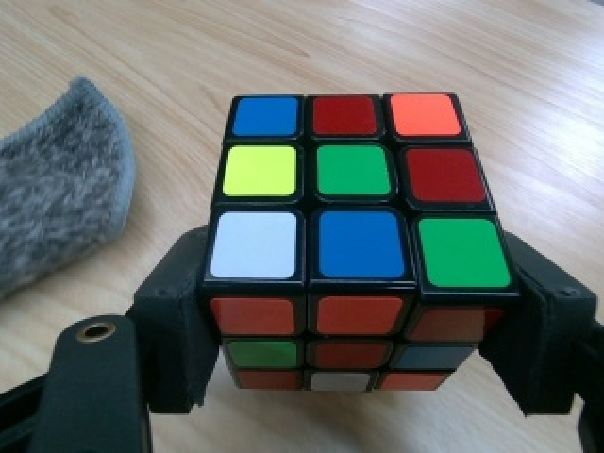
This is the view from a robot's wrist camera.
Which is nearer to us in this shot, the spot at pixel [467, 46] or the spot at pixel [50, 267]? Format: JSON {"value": "spot at pixel [50, 267]"}
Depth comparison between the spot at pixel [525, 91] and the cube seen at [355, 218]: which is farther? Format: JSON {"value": "spot at pixel [525, 91]"}
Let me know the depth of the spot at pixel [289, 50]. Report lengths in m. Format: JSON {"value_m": 0.231}
